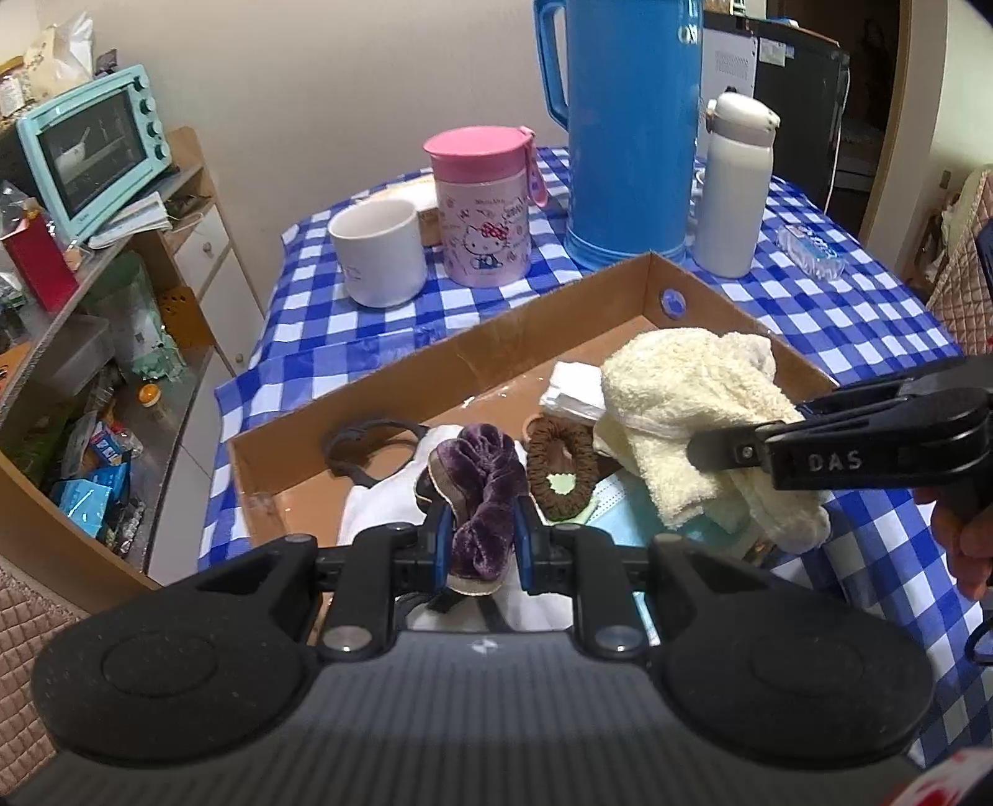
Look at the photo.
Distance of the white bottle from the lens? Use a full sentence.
Seen from the camera, the white bottle lies at a depth of 31.2 cm.
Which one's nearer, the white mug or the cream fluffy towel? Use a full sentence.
For the white mug versus the cream fluffy towel, closer to the camera is the cream fluffy towel.
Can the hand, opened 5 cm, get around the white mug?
no
